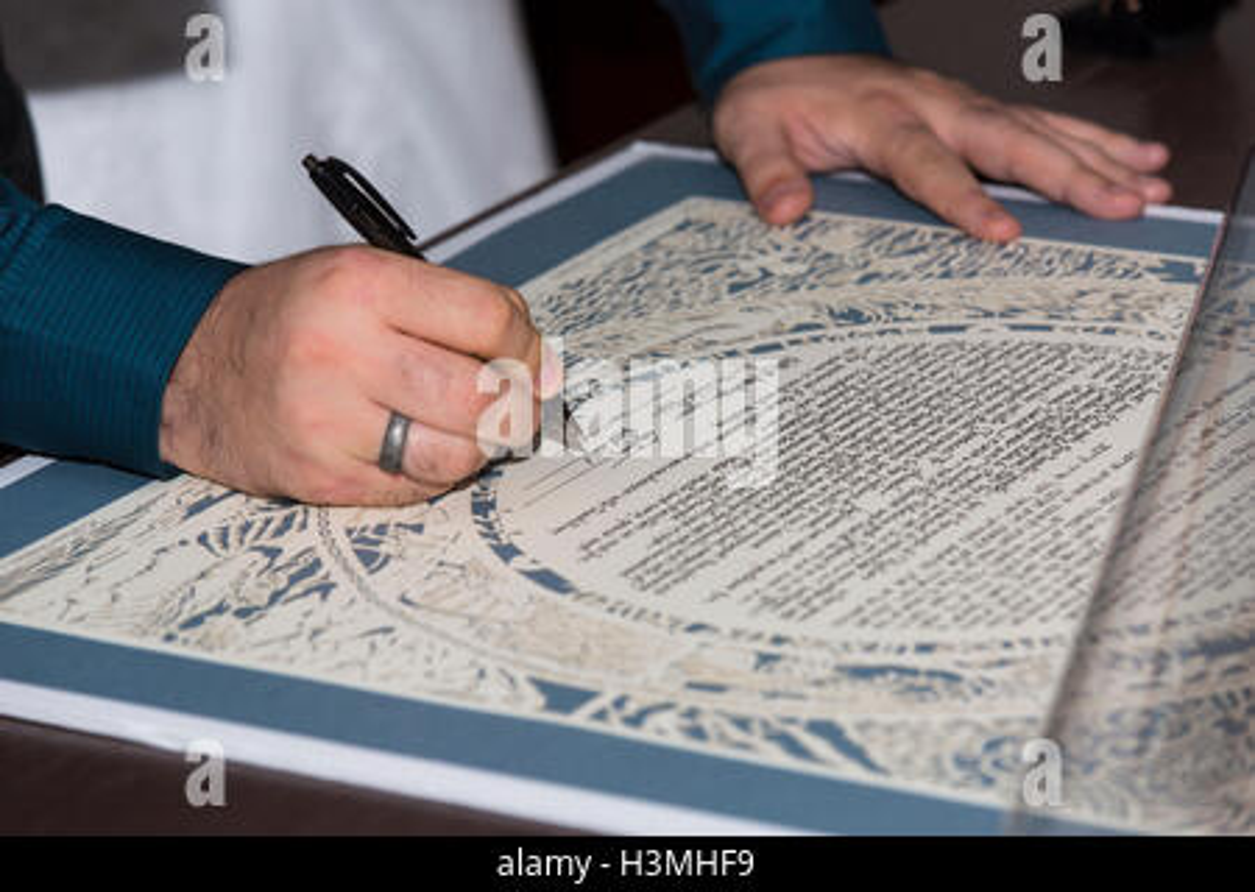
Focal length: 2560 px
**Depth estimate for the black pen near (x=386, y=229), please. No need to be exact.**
79 centimetres or so.

